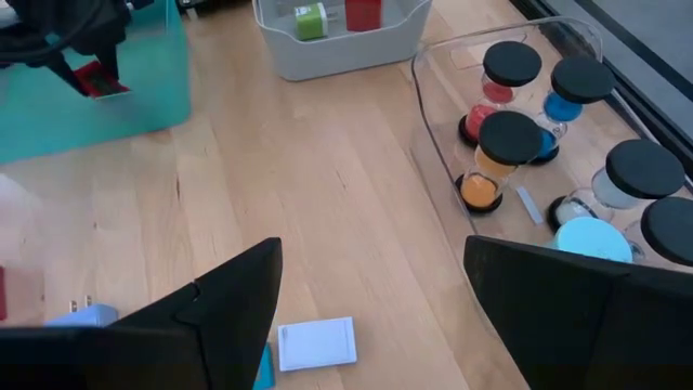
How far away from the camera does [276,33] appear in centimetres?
36.9

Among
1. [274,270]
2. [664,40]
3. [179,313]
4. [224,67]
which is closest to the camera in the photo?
[179,313]

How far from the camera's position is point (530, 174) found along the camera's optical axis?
0.358 meters

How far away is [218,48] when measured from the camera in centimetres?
46.6

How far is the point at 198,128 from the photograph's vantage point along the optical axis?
407 mm

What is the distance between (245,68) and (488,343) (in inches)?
16.01

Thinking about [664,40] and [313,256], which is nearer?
[313,256]

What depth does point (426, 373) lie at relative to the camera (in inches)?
11.15

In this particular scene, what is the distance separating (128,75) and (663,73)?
1.964m

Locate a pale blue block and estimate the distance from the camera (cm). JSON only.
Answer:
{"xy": [316, 343], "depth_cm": 28.3}

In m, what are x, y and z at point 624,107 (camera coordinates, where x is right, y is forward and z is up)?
(0.302, 0.377, 0.093)

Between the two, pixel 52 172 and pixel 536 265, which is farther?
pixel 52 172

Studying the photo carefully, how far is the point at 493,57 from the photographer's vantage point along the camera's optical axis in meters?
0.295

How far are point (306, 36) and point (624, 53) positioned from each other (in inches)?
69.13

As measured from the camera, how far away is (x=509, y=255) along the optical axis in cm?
8.4

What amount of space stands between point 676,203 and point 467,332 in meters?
0.172

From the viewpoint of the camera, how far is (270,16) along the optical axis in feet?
1.454

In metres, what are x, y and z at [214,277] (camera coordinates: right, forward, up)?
(-0.028, 0.077, -0.018)
